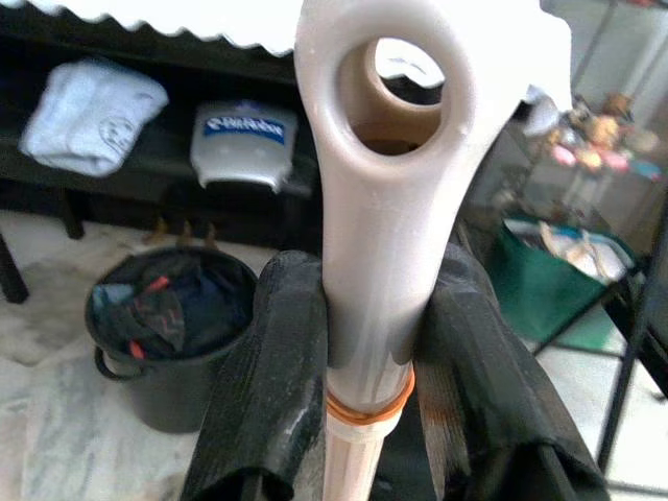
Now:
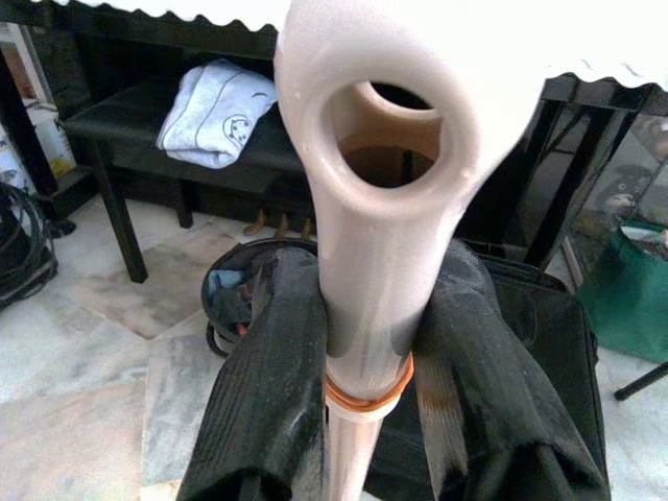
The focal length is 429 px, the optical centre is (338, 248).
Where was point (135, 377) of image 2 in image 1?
[13, 410]
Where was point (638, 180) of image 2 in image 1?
[518, 177]
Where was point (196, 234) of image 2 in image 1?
[90, 245]
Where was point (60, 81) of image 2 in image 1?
out of view
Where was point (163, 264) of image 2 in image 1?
[48, 281]
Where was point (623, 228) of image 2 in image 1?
[506, 221]
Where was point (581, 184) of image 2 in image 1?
hidden
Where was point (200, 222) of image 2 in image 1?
[94, 233]
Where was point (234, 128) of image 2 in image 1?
[113, 132]
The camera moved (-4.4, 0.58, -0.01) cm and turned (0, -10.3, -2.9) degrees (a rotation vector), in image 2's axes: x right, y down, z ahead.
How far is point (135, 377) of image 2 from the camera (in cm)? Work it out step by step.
In image 1: (13, 410)
Lens distortion: small
With the camera's turn undone = (13, 410) rotated by (0, 10.3, 2.9) degrees = (114, 379)
Shift in x = 114 - 135 = -21 px
Pixels from centre = 114 - 338 = -224 px
Depth = (focal length * move right - pixels from centre * move ahead) / shift = (429 * (-4.4) - (-224) * (-0.01)) / (-21) = (-1887.6 - 2.24) / (-21) = -1889.84 / (-21) = 90.0 cm
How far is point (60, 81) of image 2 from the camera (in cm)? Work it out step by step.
In image 1: out of view, so can't triangulate
Estimated depth: about 117.9 cm
